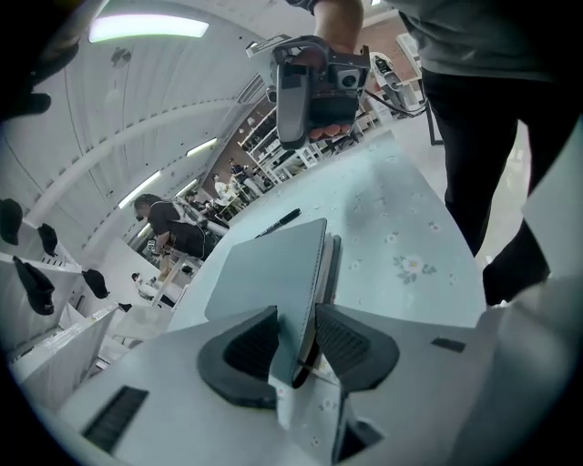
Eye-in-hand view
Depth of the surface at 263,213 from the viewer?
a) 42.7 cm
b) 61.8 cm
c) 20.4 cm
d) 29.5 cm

a

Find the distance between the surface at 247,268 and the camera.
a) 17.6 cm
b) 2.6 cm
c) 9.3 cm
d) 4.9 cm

a

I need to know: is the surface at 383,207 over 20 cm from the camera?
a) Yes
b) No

b

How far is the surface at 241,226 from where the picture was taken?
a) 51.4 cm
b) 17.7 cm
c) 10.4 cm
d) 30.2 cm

a

